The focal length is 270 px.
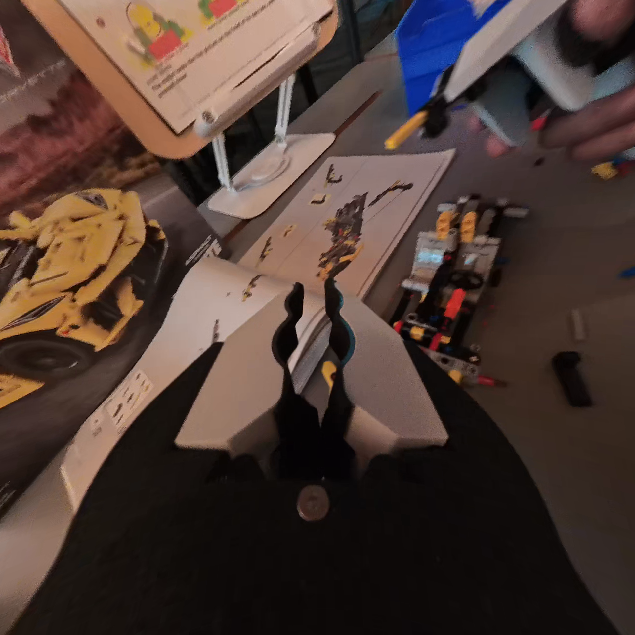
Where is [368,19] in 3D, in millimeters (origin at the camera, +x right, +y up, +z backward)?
(708, 4111, -3669)

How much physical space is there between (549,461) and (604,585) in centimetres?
5.0

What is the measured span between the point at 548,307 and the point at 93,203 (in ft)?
1.30

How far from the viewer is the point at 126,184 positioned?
0.27 metres

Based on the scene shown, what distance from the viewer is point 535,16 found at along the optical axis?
0.11 meters

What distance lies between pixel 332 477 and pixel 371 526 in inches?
6.02

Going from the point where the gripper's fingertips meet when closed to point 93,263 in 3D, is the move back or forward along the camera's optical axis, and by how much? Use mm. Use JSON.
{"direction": "forward", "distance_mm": 111}

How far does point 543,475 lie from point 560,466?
1.0 cm

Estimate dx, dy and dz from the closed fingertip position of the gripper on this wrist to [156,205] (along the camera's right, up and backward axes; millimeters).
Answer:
(-176, 108, -139)

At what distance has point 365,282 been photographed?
0.26 m

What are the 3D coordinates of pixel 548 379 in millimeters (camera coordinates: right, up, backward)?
(147, -40, -170)

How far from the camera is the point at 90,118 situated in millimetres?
235

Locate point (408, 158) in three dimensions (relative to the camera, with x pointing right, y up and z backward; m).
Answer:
(0.120, 0.208, -0.350)

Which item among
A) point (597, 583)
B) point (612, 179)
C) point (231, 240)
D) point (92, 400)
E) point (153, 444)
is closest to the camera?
point (153, 444)

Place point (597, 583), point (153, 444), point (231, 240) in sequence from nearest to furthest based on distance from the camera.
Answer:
1. point (153, 444)
2. point (597, 583)
3. point (231, 240)

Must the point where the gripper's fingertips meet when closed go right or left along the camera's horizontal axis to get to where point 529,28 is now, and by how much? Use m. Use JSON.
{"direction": "right", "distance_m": 0.090}

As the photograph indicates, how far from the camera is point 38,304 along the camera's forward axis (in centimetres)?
24.2

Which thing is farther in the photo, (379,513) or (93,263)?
(93,263)

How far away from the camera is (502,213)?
9.17 inches

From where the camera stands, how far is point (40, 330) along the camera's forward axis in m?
0.25

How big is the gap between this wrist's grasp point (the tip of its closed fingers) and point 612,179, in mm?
286

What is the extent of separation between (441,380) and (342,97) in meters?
0.67

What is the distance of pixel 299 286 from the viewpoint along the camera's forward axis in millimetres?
136

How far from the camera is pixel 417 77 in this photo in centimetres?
35.9

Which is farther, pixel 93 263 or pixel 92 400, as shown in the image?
pixel 92 400

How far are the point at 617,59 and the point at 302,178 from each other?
360mm

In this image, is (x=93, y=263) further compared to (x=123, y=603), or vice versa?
(x=93, y=263)
